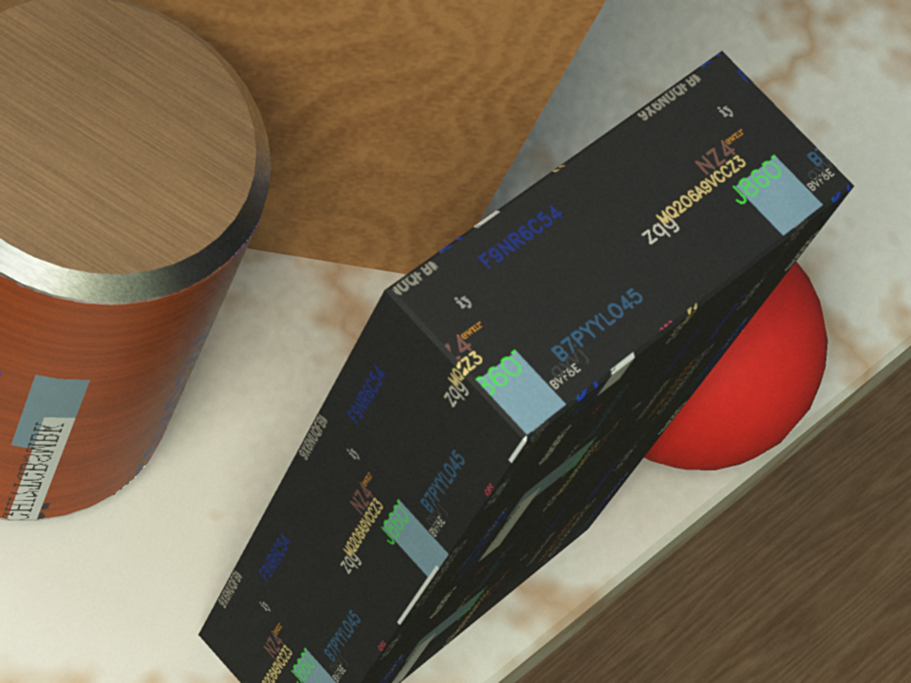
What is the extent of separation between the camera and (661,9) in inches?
30.28

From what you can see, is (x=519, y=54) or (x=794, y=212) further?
(x=519, y=54)

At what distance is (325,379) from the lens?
0.682 metres

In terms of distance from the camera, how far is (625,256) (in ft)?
1.718

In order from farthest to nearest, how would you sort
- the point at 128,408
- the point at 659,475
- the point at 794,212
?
the point at 659,475, the point at 128,408, the point at 794,212

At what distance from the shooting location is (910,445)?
1.795 m

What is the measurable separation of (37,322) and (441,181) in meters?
0.138

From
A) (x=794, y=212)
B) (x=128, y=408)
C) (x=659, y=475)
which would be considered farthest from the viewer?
(x=659, y=475)

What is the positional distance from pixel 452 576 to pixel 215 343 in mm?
132

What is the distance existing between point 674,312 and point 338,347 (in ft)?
0.592

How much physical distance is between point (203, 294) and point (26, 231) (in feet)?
0.132

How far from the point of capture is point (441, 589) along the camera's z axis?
572mm

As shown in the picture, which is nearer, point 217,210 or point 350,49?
point 217,210

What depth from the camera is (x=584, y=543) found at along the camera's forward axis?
68.1cm

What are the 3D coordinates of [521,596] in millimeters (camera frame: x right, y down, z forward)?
(16, 61, 669)

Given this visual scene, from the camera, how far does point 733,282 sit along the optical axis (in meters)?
0.531

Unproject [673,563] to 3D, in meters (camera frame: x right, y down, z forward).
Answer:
(0.132, 0.135, 1.702)

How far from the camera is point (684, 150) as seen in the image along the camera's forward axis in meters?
0.540

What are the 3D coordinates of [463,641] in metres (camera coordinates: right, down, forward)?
(0.002, 0.070, 0.658)

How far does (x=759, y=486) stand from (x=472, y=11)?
1.165 meters

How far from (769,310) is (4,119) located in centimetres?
19.5

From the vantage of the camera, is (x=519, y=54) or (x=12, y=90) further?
(x=519, y=54)

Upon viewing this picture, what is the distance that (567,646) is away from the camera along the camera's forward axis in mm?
1654
